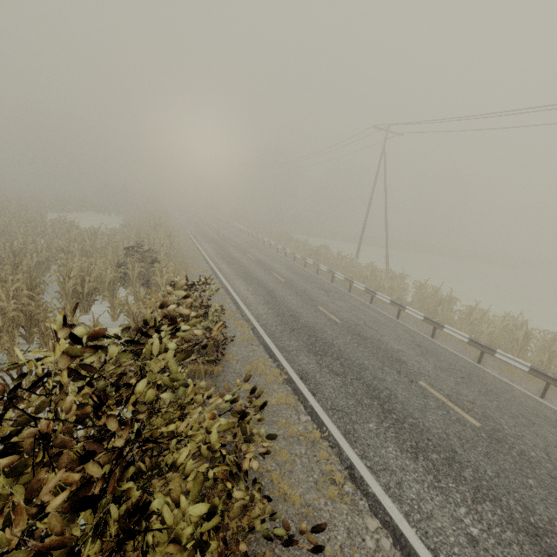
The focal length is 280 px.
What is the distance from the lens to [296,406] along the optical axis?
6941mm

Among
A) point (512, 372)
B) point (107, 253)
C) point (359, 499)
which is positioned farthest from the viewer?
point (107, 253)

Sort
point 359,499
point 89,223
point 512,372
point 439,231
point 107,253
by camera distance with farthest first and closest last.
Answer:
point 439,231 → point 89,223 → point 107,253 → point 512,372 → point 359,499

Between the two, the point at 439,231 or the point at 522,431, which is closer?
the point at 522,431

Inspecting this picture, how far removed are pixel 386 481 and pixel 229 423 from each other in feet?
14.1

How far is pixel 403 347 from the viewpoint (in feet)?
34.3

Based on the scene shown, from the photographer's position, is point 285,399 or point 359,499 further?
point 285,399

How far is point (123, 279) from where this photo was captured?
13.3m

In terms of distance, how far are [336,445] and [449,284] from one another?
1125 inches

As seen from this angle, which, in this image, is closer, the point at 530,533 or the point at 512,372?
the point at 530,533

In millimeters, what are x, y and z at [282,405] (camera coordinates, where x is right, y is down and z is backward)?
(97, 3147, -6922)

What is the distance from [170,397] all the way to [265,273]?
583 inches

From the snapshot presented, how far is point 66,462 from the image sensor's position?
212cm

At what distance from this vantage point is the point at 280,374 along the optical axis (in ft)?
26.6

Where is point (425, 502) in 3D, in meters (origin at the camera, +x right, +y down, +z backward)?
(2.54, 3.88, -4.82)

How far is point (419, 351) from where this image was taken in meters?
10.4

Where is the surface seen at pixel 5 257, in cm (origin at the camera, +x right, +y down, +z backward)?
(-1140, -89, -1164)

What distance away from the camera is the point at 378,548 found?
421cm

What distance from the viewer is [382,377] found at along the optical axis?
830cm

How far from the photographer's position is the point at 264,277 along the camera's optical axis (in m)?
17.2
